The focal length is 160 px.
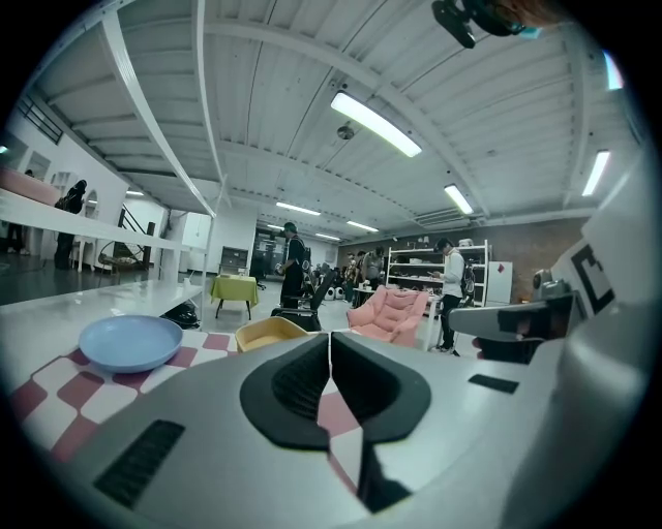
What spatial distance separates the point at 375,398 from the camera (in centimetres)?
6.0

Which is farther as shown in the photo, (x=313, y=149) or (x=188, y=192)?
(x=313, y=149)

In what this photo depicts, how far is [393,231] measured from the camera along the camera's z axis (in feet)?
16.698

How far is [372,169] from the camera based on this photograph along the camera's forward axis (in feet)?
8.624

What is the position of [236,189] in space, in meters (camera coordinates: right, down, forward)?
(-2.567, -1.928, 3.795)

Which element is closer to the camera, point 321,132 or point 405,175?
point 321,132

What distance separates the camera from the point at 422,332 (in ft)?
8.194

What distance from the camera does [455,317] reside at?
13.6 cm

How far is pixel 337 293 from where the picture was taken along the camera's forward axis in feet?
17.020

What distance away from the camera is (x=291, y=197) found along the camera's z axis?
13.773ft

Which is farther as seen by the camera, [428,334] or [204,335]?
[428,334]

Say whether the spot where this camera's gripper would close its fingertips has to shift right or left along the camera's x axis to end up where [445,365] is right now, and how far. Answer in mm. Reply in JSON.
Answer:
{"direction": "right", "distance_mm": 45}

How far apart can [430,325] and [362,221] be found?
3971 mm

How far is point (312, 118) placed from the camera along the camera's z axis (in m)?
1.637

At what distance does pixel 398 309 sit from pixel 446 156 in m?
2.115

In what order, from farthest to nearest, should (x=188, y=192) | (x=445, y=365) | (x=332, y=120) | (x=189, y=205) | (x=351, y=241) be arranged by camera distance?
(x=351, y=241) > (x=332, y=120) > (x=189, y=205) > (x=188, y=192) > (x=445, y=365)

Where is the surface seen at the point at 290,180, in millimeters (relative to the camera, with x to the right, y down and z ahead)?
(-865, -1783, 3287)

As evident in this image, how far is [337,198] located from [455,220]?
127.89 inches

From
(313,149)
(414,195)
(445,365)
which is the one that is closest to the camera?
(445,365)

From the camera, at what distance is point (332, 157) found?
2428 millimetres

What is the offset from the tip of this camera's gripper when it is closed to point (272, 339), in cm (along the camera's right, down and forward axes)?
(-14.0, 14.1, 22.6)

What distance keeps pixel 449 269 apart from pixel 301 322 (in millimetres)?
1850

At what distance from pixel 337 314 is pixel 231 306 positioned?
2.209 meters

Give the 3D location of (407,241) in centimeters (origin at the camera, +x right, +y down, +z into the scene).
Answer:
(255.3, -55.5, 472.1)

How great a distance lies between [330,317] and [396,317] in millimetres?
1756

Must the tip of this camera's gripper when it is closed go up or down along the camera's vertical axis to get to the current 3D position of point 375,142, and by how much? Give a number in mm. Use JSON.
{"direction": "up", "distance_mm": 1771}

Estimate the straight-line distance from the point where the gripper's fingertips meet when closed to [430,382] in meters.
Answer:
0.072
